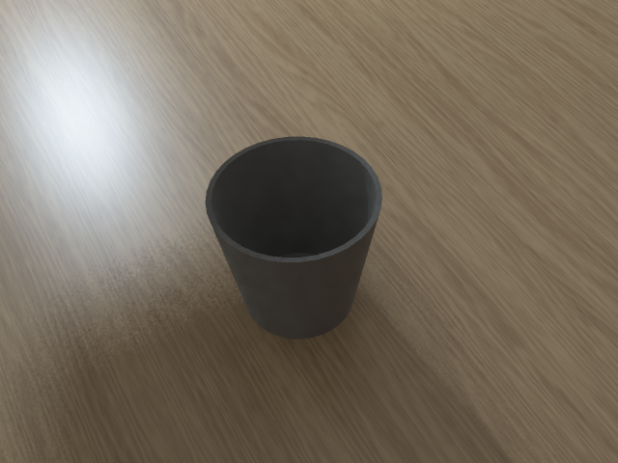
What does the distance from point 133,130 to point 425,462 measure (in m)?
0.315

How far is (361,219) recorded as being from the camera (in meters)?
0.466

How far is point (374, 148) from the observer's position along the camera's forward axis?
582mm

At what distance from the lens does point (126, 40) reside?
26.59 inches

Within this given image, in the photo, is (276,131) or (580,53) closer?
(276,131)

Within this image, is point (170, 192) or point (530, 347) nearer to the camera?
point (530, 347)

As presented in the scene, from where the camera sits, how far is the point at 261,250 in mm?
502

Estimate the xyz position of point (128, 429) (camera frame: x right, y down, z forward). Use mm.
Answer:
(-94, 103, 442)

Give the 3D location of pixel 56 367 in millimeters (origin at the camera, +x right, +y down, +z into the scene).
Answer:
(-139, 75, 469)

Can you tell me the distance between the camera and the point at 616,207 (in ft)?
1.766

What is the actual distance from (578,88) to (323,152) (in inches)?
9.84

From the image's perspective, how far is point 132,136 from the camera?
0.598 meters

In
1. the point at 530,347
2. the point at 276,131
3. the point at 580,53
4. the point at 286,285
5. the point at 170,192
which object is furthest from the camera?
the point at 580,53

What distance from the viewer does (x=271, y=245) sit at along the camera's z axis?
50.6cm

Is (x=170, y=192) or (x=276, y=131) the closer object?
(x=170, y=192)

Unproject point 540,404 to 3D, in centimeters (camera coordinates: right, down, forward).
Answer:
(12.1, 9.1, 44.5)

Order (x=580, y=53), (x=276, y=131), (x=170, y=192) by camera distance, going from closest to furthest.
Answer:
(x=170, y=192) → (x=276, y=131) → (x=580, y=53)

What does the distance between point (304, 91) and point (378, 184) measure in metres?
0.205

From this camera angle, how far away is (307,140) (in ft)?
1.528

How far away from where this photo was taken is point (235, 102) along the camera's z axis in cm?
62.0

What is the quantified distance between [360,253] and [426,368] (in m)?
0.080

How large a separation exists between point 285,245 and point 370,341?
0.263ft
